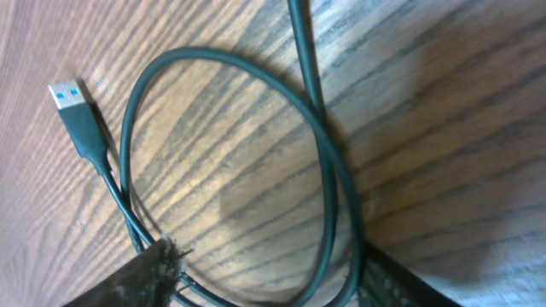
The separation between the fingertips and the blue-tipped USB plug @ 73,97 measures 0.127 metres.
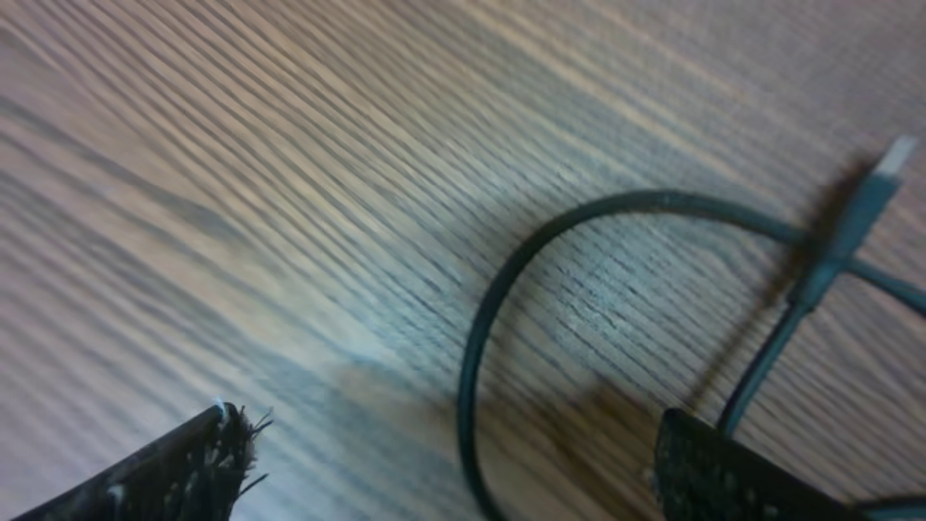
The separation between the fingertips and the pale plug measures 0.143 metres.
